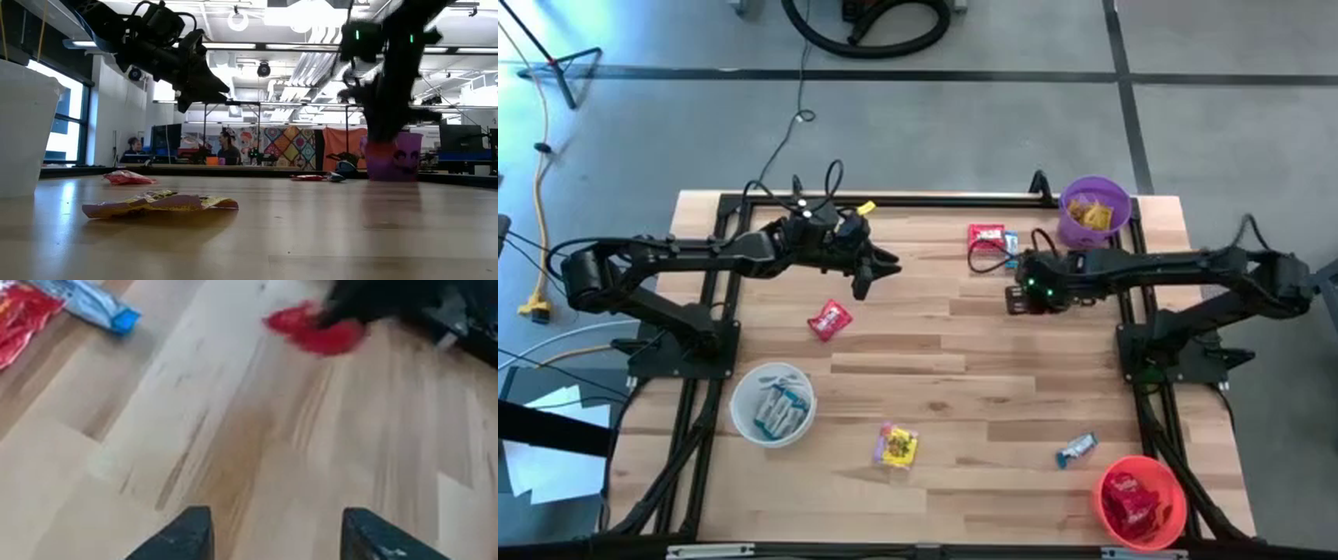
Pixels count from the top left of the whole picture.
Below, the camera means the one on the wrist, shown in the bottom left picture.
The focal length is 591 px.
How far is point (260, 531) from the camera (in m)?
0.33
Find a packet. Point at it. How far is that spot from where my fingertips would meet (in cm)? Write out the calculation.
Where the fingertips would meet: at (283, 539), depth ≈ 11.0 cm
Packet: at (317, 330), depth ≈ 37.5 cm
Ahead = object depth − fingertip depth = 37.5 − 11.0 = 26.5 cm
Right of the fingertips ≈ 4.6 cm
Down from the fingertips ≈ -8.6 cm
Distance = √(ahead² + right² + down²) = √(26.5² + 4.6² + (-8.6)²) = 28.2 cm
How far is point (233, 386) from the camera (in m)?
0.41
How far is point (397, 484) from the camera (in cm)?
41.4
